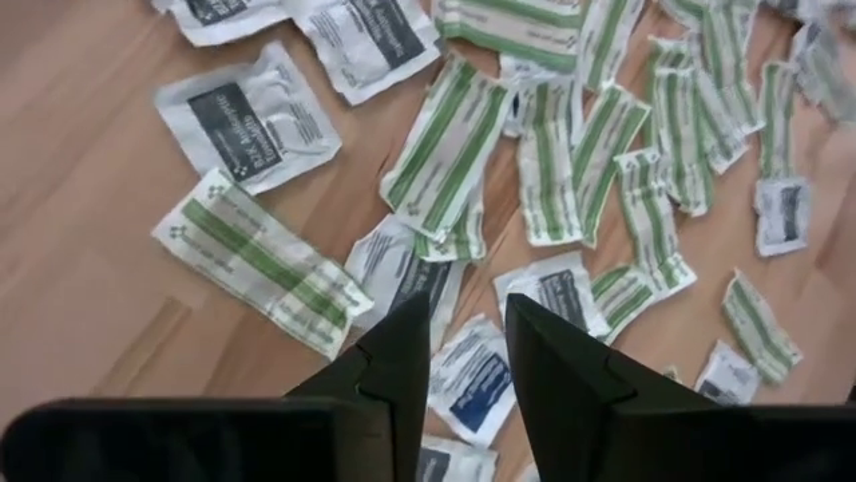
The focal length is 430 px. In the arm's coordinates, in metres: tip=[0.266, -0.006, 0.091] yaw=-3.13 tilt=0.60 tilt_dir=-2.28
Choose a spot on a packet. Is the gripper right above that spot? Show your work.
Packet: at (218, 232)
Where the gripper would land: (373, 306)
Error right in the picture ≈ -0.063 m
Error up in the picture ≈ 0.030 m
Picture right, in the arm's axes = (cos(yaw), sin(yaw)) = (cos(-3.13), sin(-3.13)) = (-1.000, -0.012)
Picture up, in the arm's axes = (-sin(yaw), cos(yaw)) = (0.012, -1.000)
Move = error right × picture right + error up × picture up = -0.063 × (-1.000, -0.012) + 0.030 × (0.012, -1.000) = (0.063, -0.029) m
Target = tip + move = (0.266, -0.006) + (0.063, -0.029) = (0.329, -0.035) m
Length of the move = √(0.063² + (-0.029)²) = 0.069 m
Lined up (within 0.02 m)? 0.069 ≥ 0.02, so no
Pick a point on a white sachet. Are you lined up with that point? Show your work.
White sachet: at (471, 390)
Where the gripper would land: (373, 306)
Error right in the picture ≈ 0.050 m
Error up in the picture ≈ -0.042 m
Picture right, in the arm's axes = (cos(yaw), sin(yaw)) = (cos(-3.13), sin(-3.13)) = (-1.000, -0.012)
Picture up, in the arm's axes = (-sin(yaw), cos(yaw)) = (0.012, -1.000)
Move = error right × picture right + error up × picture up = 0.050 × (-1.000, -0.012) + (-0.042) × (0.012, -1.000) = (-0.051, 0.041) m
Target = tip + move = (0.266, -0.006) + (-0.051, 0.041) = (0.215, 0.035) m
Length of the move = √((-0.051)² + 0.041²) = 0.065 m
Lined up (within 0.02 m)? 0.065 ≥ 0.02, so no
